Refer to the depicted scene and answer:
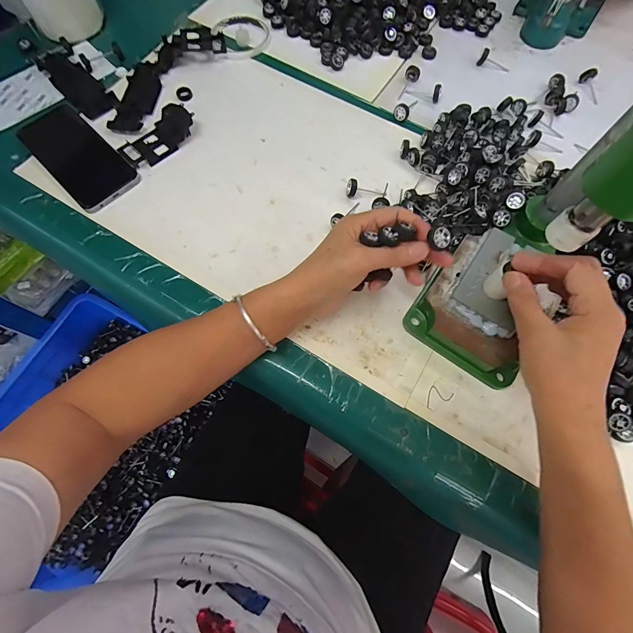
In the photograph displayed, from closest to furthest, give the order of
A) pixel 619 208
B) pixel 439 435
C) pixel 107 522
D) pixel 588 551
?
1. pixel 619 208
2. pixel 588 551
3. pixel 439 435
4. pixel 107 522

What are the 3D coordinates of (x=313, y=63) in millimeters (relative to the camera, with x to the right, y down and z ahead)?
(-4, -360, 496)

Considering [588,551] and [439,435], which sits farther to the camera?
[439,435]

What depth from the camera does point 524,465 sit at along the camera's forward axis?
314 mm

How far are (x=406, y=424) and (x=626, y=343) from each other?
21.4 cm

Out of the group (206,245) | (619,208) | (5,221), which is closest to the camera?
(619,208)

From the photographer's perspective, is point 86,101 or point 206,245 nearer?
point 206,245

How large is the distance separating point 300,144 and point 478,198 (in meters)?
0.23

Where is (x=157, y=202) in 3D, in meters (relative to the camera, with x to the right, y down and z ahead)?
(-0.186, -0.134, 0.409)

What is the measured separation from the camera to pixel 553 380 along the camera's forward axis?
0.25m

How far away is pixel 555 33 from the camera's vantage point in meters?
0.50

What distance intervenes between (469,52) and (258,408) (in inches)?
23.68

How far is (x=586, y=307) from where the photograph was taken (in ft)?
0.81

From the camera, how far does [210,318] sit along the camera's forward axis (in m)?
0.30

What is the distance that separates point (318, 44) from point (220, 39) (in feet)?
0.45

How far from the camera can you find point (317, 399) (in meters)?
0.34

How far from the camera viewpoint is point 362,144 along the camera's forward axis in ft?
1.46

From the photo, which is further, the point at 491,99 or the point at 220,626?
the point at 491,99

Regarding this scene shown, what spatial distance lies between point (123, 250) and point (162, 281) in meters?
0.06

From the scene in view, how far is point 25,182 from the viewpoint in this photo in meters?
0.46

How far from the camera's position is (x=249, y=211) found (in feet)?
1.33

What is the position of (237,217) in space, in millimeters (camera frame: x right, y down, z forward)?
(-91, -115, 404)

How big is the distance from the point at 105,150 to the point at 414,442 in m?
0.70
